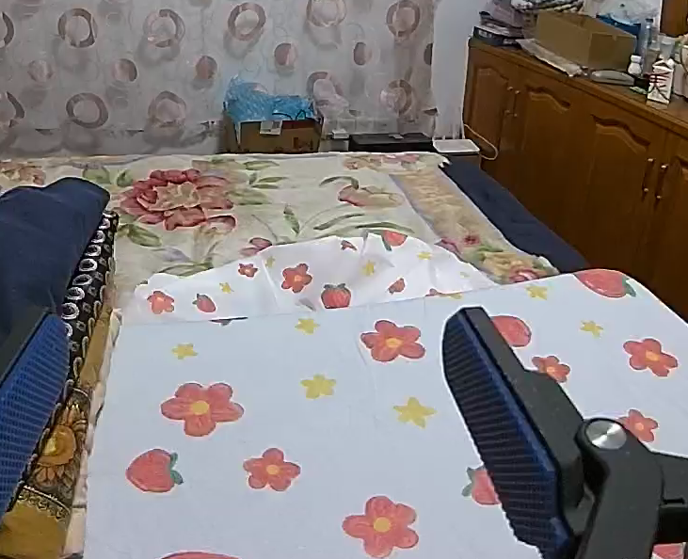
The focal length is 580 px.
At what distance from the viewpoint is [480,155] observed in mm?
2266

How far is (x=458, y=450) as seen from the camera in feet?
1.222

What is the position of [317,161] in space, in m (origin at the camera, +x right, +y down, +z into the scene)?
(-0.068, -0.311, 1.519)

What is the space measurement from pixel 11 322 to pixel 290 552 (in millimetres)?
197

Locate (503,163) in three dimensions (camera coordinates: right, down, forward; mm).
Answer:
(620, -425, 2160)

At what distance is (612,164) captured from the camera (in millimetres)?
1595

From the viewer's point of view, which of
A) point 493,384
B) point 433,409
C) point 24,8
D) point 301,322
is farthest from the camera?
point 24,8

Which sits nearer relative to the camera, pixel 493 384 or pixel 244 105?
pixel 493 384

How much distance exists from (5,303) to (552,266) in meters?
1.028

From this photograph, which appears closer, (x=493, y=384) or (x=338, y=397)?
(x=493, y=384)

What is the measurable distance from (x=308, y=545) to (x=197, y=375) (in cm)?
15.9

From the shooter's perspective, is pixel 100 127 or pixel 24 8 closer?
pixel 24 8

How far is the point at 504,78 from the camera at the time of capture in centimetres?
204.3

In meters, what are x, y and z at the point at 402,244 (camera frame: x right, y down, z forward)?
(0.097, -0.057, 0.966)

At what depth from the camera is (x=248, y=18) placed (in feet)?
6.245

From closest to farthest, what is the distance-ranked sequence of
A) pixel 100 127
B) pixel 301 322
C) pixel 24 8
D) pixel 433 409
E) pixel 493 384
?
pixel 493 384, pixel 433 409, pixel 301 322, pixel 24 8, pixel 100 127

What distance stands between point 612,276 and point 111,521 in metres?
0.518

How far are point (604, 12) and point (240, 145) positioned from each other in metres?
1.420

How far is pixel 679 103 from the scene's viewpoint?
4.858 ft

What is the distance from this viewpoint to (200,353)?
43.0 centimetres

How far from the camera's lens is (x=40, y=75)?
1759mm

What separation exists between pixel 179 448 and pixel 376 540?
5.30 inches

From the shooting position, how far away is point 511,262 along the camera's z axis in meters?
1.131
